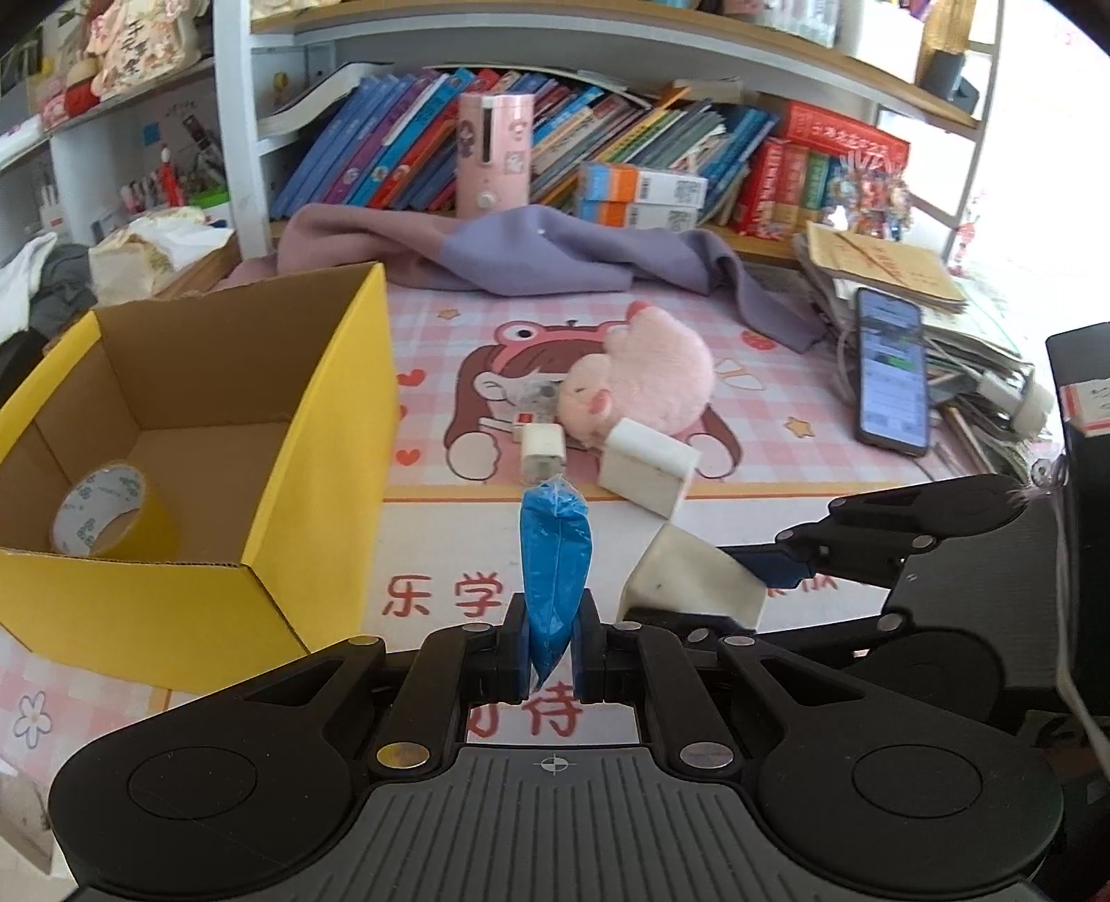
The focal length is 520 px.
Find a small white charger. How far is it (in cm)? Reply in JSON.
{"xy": [543, 452], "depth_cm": 30.5}
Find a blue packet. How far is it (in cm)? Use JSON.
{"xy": [553, 556], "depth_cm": 12.8}
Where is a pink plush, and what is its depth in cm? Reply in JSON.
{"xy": [646, 375], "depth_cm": 31.2}
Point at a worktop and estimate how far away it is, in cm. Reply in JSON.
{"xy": [445, 535], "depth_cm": 28.8}
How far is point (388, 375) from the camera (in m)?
0.31
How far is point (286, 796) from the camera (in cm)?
4.7
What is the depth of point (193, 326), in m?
0.28
